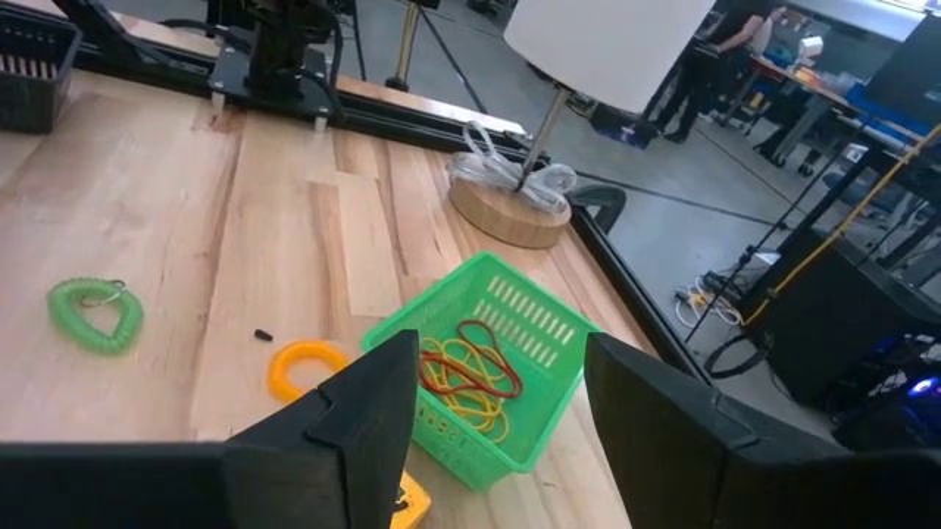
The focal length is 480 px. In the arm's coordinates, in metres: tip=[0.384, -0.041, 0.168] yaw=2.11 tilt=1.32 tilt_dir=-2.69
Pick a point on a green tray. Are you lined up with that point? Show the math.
Green tray: pixel (513, 318)
Where the gripper would land if lowered vertically: below the image
Gap right in the image ≈ 0.084 m
Gap up in the image ≈ 0.206 m
Image right, in the arm's axes = (cos(yaw), sin(yaw)) = (cos(2.11), sin(2.11)) = (-0.513, 0.858)
Image up, in the arm's axes = (-sin(yaw), cos(yaw)) = (-0.858, -0.513)
Move = gap right × image right + gap up × image up = 0.084 × (-0.513, 0.858) + 0.206 × (-0.858, -0.513) = (-0.220, -0.034) m
New position = tip + move = (0.384, -0.041) + (-0.220, -0.034) = (0.164, -0.075) m
Length of the move = √((-0.220)² + (-0.034)²) = 0.223 m
Lined up (within 0.02 m)? 0.223 ≥ 0.02, so no
